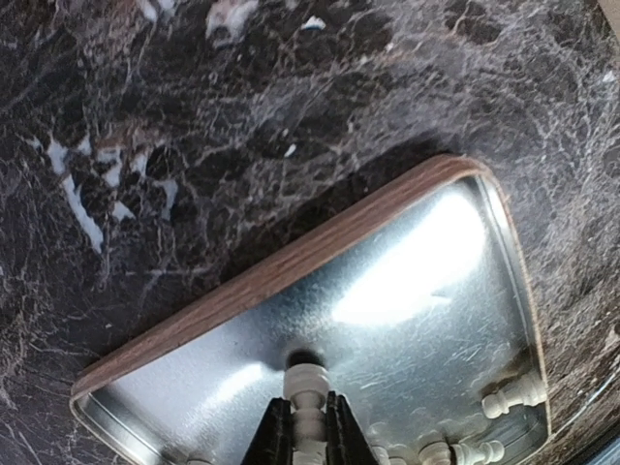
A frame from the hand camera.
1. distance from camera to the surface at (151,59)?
I'd estimate 7.6 cm.
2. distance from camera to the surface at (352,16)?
I'd estimate 7.5 cm.
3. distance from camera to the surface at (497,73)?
I'd estimate 8.0 cm.
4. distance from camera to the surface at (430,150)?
I'd estimate 8.8 cm.
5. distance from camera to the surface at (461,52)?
I'd estimate 7.9 cm.
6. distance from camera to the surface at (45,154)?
I'd estimate 8.2 cm.
